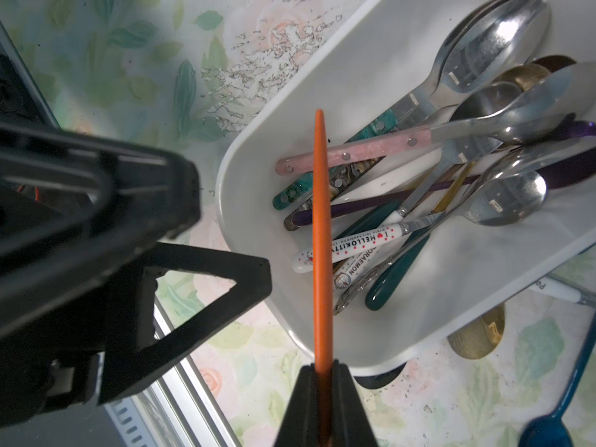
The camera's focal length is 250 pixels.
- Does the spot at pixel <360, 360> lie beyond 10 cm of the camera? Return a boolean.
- True
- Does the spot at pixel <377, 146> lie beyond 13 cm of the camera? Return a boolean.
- True
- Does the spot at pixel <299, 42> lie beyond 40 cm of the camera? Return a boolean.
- False
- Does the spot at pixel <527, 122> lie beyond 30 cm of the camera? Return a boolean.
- False
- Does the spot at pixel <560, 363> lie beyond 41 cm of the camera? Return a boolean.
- False
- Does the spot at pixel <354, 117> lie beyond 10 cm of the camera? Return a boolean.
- True
